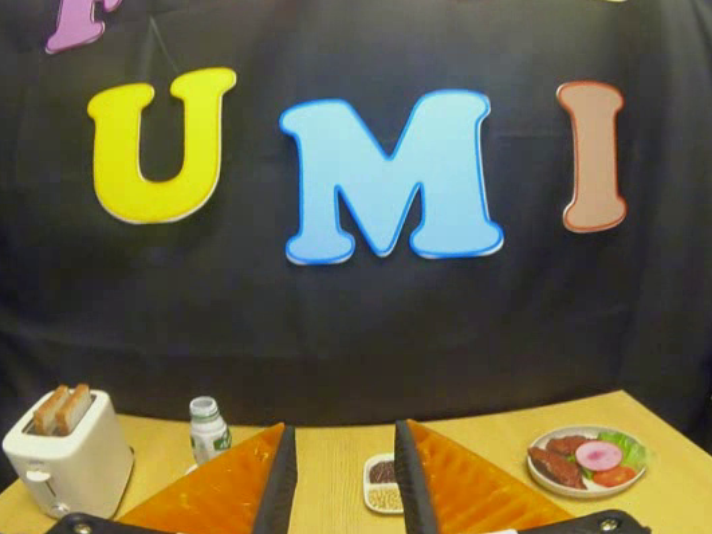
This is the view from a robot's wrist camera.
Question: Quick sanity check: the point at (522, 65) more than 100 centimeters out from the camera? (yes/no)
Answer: No.

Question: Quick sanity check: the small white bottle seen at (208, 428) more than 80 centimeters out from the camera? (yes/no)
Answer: No.

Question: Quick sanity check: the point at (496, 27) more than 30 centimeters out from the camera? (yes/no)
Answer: Yes.

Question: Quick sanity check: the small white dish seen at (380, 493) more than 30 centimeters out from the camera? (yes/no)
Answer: Yes.

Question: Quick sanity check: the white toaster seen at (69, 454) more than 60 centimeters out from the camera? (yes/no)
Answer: No.

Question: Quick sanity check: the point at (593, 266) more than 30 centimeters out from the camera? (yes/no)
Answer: Yes.

